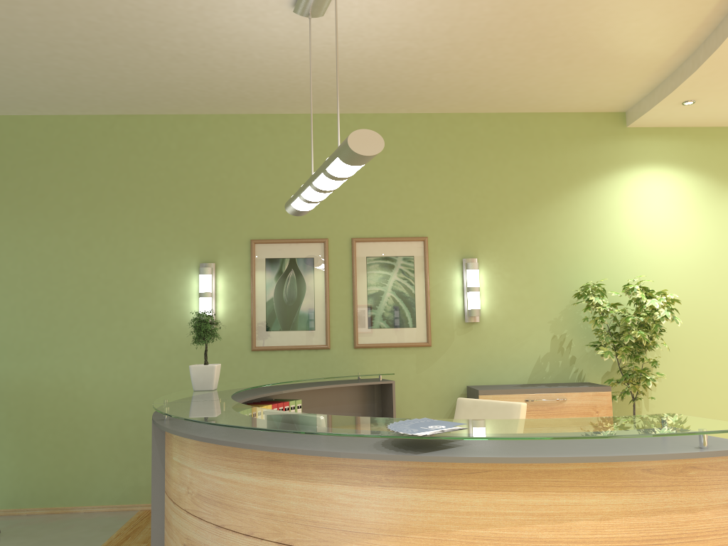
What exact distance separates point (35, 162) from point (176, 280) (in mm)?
1662

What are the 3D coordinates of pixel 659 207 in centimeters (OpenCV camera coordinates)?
(278, -62, 592)

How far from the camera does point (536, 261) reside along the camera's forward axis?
19.1 feet

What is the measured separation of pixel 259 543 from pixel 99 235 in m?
4.10

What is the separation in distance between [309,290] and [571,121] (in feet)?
9.62

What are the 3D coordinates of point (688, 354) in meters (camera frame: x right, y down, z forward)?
(2.99, 0.75, 5.80)

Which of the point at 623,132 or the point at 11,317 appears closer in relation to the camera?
the point at 11,317

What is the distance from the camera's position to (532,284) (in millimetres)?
5787

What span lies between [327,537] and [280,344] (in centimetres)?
355

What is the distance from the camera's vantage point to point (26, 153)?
18.6 feet

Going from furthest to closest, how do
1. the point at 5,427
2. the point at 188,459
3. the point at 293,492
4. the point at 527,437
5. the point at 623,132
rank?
the point at 623,132 > the point at 5,427 > the point at 188,459 > the point at 293,492 > the point at 527,437

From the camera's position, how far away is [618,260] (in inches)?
230

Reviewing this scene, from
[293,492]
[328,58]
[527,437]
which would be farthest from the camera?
[328,58]

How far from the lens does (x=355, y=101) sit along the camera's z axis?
18.2 ft

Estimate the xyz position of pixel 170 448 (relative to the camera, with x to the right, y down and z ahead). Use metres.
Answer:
(-0.89, 0.80, 2.89)

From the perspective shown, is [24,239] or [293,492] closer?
[293,492]

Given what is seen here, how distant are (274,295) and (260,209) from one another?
0.79 metres

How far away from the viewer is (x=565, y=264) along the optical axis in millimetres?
5822

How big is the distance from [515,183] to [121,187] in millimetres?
3593

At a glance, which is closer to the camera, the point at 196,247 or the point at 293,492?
the point at 293,492

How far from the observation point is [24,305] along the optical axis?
553 centimetres

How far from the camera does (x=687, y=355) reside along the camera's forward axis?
580cm

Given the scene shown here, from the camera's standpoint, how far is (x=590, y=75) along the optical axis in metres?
5.12
